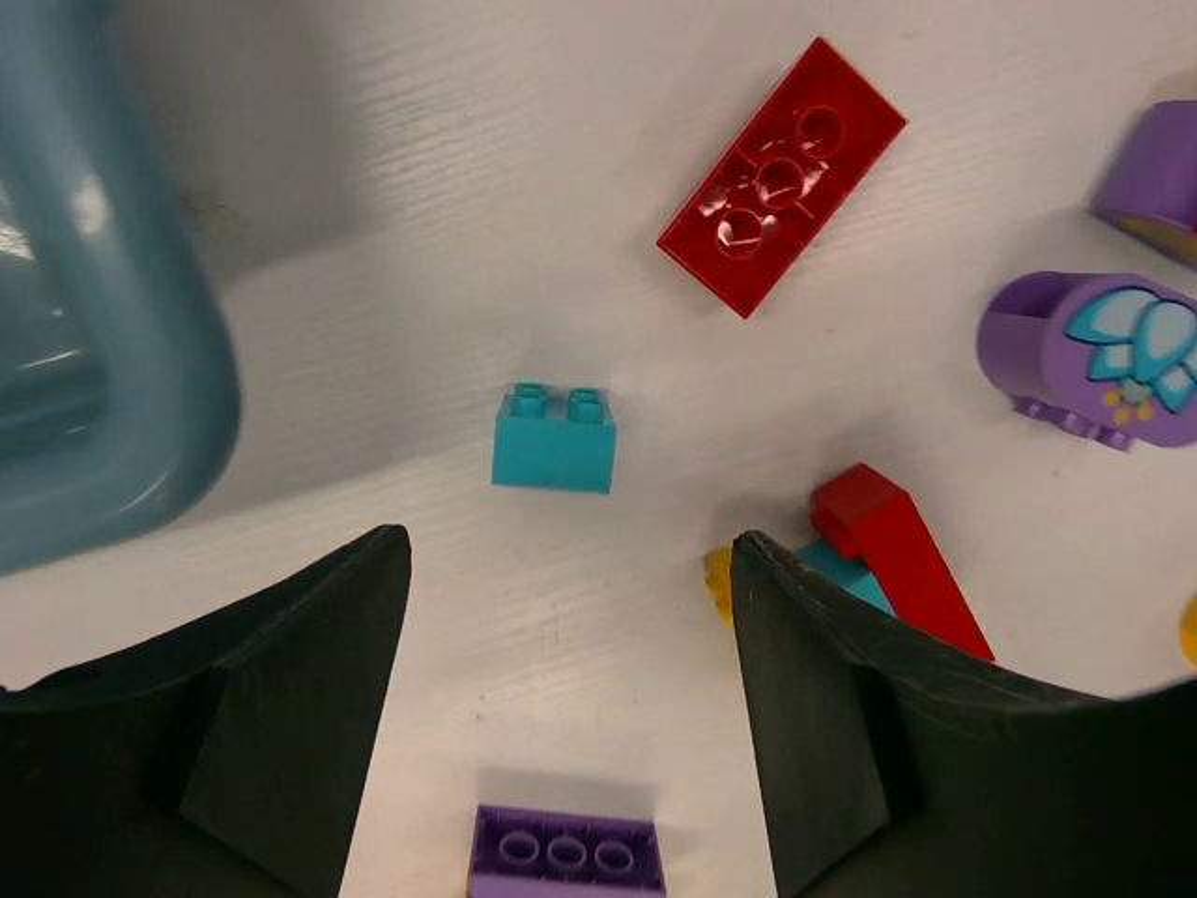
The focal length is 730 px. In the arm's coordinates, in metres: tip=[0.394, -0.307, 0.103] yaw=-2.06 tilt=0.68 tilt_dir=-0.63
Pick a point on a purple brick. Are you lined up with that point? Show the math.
Purple brick: at (563, 855)
Spot straight below the gripper: (552, 489)
Error right in the image ≈ 0.004 m
Error up in the image ≈ -0.131 m
Image right, in the arm's axes = (cos(yaw), sin(yaw)) = (cos(-2.06), sin(-2.06)) = (-0.470, -0.883)
Image up, in the arm's axes = (-sin(yaw), cos(yaw)) = (0.883, -0.470)
Move = error right * image right + error up * image up = 0.004 * (-0.470, -0.883) + (-0.131) * (0.883, -0.470) = (-0.118, 0.058) m
New position = tip + move = (0.394, -0.307) + (-0.118, 0.058) = (0.276, -0.249) m
Distance to move = sqrt((-0.118)^2 + 0.058^2) = 0.131 m
Lined up (within 0.02 m)? 0.131 >= 0.02, so no
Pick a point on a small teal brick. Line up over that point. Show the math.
Small teal brick: at (556, 440)
Spot straight below the gripper: (552, 489)
Error right in the image ≈ 0.001 m
Error up in the image ≈ 0.013 m
Image right, in the arm's axes = (cos(yaw), sin(yaw)) = (cos(-2.06), sin(-2.06)) = (-0.470, -0.883)
Image up, in the arm's axes = (-sin(yaw), cos(yaw)) = (0.883, -0.470)
Move = error right * image right + error up * image up = 0.001 * (-0.470, -0.883) + 0.013 * (0.883, -0.470) = (0.011, -0.007) m
New position = tip + move = (0.394, -0.307) + (0.011, -0.007) = (0.405, -0.314) m
Distance to move = sqrt(0.011^2 + (-0.007)^2) = 0.013 m
Lined up to begin with (within 0.02 m)? 0.013 < 0.02, so yes
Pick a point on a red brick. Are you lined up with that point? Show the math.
Red brick: at (784, 178)
Spot straight below the gripper: (552, 489)
Error right in the image ≈ 0.060 m
Error up in the image ≈ 0.079 m
Image right, in the arm's axes = (cos(yaw), sin(yaw)) = (cos(-2.06), sin(-2.06)) = (-0.470, -0.883)
Image up, in the arm's axes = (-sin(yaw), cos(yaw)) = (0.883, -0.470)
Move = error right * image right + error up * image up = 0.060 * (-0.470, -0.883) + 0.079 * (0.883, -0.470) = (0.042, -0.090) m
New position = tip + move = (0.394, -0.307) + (0.042, -0.090) = (0.436, -0.397) m
Distance to move = sqrt(0.042^2 + (-0.090)^2) = 0.099 m
Lined up (within 0.02 m)? 0.099 >= 0.02, so no
